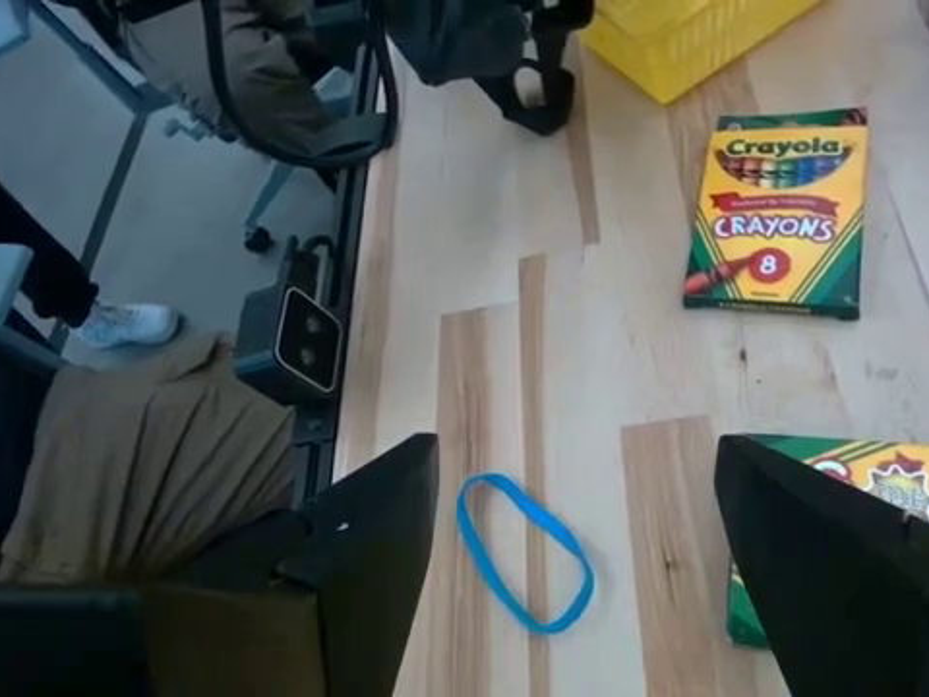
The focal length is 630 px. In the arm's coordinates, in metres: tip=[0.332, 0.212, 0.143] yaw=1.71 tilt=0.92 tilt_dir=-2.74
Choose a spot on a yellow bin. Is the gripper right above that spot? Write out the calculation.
Yellow bin: pixel (666, 39)
Spot straight below the gripper: (676, 590)
Error right in the picture ≈ 0.031 m
Error up in the picture ≈ 0.253 m
Picture right, in the arm's axes = (cos(yaw), sin(yaw)) = (cos(1.71), sin(1.71)) = (-0.139, 0.990)
Picture up, in the arm's axes = (-sin(yaw), cos(yaw)) = (-0.990, -0.139)
Move = error right * picture right + error up * picture up = 0.031 * (-0.139, 0.990) + 0.253 * (-0.990, -0.139) = (-0.255, -0.004) m
Target = tip + move = (0.332, 0.212) + (-0.255, -0.004) = (0.077, 0.208) m
Length of the move = sqrt((-0.255)^2 + (-0.004)^2) = 0.255 m
Lined up (within 0.02 m)? 0.255 >= 0.02, so no
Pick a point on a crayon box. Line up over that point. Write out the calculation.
Crayon box: pixel (779, 206)
Spot straight below the gripper: (676, 590)
Error right in the picture ≈ 0.067 m
Error up in the picture ≈ 0.160 m
Picture right, in the arm's axes = (cos(yaw), sin(yaw)) = (cos(1.71), sin(1.71)) = (-0.139, 0.990)
Picture up, in the arm's axes = (-sin(yaw), cos(yaw)) = (-0.990, -0.139)
Move = error right * picture right + error up * picture up = 0.067 * (-0.139, 0.990) + 0.160 * (-0.990, -0.139) = (-0.168, 0.044) m
Target = tip + move = (0.332, 0.212) + (-0.168, 0.044) = (0.164, 0.256) m
Length of the move = sqrt((-0.168)^2 + 0.044^2) = 0.174 m
Lined up to begin with (within 0.02 m)? 0.174 >= 0.02, so no
